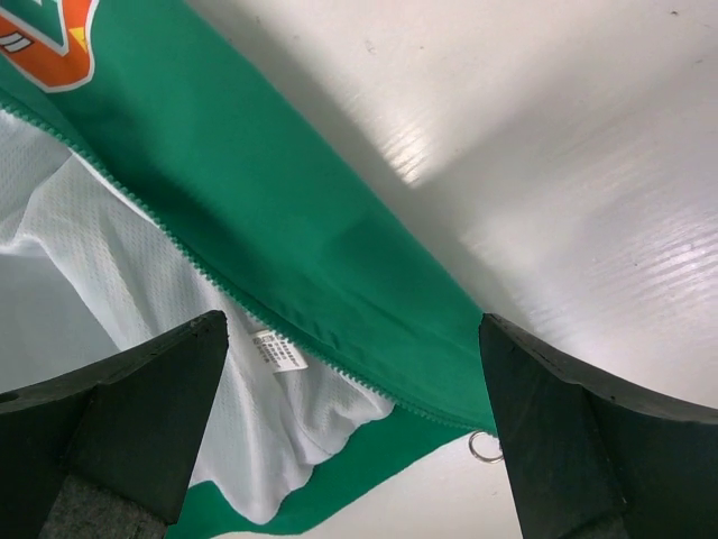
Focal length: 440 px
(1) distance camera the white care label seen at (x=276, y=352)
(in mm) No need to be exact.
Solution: 222 millimetres
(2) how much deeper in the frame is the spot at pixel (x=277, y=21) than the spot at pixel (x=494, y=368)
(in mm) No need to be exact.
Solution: 78 millimetres
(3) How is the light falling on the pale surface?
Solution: It is lit unevenly, with soft shadows and a few bright glare spots.
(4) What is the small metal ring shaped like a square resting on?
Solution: The ring is round, on the pale surface.
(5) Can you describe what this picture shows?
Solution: A green jacket-like garment with a toothed zipper edge, white mesh lining and an orange graphic lies on a pale, shiny surface between two dark gripper fingers.
